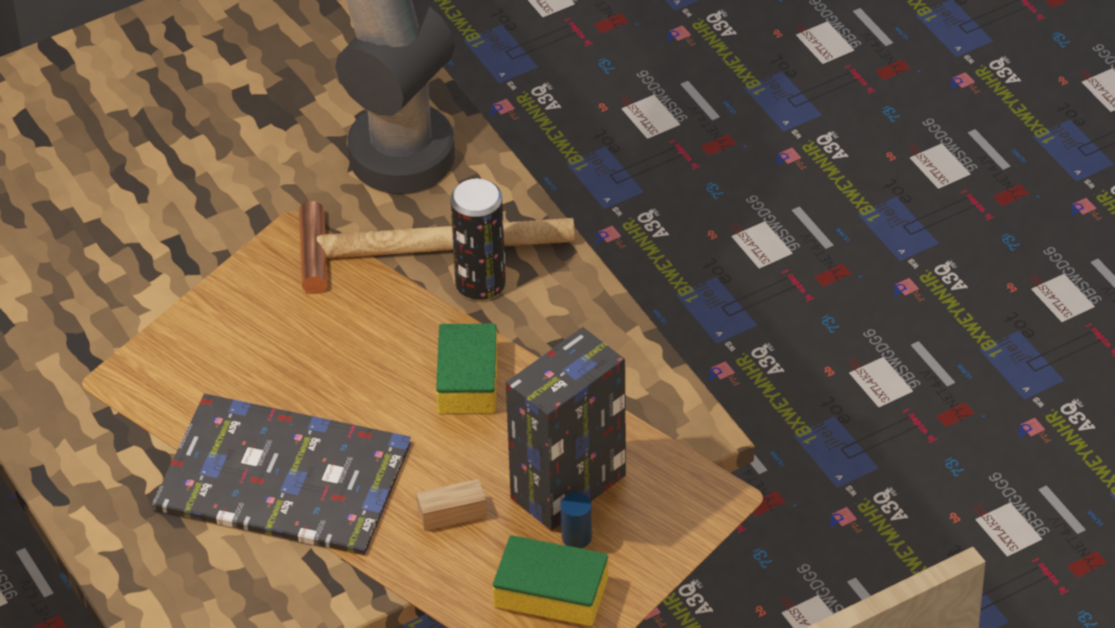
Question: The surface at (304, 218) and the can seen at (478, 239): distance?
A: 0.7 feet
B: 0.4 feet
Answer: A

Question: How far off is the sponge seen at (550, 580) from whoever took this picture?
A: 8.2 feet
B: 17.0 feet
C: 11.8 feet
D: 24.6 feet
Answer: C

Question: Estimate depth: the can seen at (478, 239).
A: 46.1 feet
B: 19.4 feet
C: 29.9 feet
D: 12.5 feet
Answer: D

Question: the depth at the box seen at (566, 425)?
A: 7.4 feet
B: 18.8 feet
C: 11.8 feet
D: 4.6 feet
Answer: C

